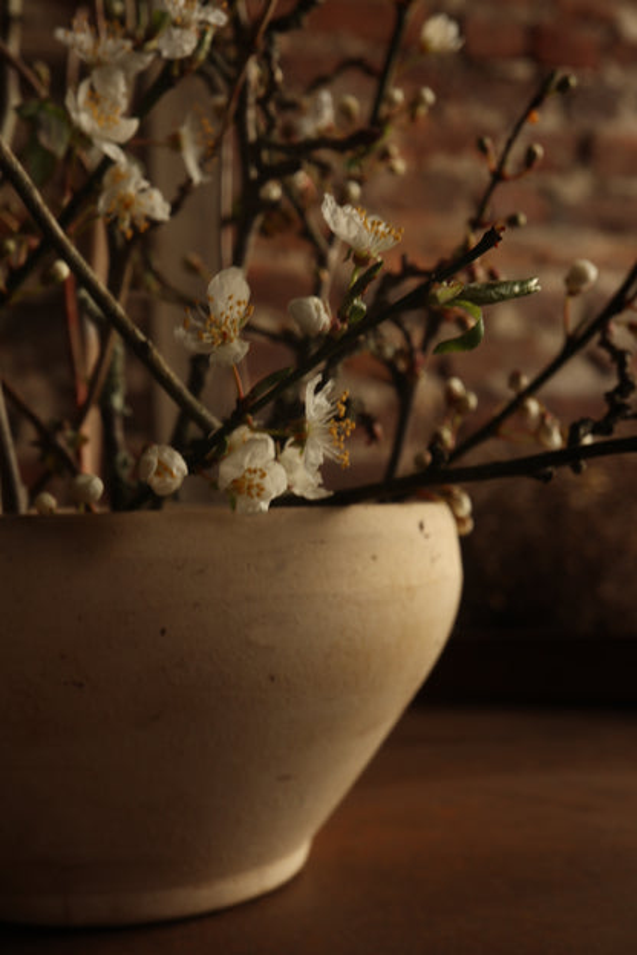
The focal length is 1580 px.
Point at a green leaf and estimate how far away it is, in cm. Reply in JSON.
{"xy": [496, 291], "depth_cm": 40.7}
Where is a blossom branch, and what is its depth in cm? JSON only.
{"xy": [348, 338], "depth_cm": 41.7}
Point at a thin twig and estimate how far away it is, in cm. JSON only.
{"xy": [509, 147], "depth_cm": 54.9}
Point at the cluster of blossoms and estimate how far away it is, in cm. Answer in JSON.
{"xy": [265, 456], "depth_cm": 43.3}
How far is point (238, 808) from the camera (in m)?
0.48
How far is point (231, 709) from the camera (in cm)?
45.3
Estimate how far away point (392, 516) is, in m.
0.48
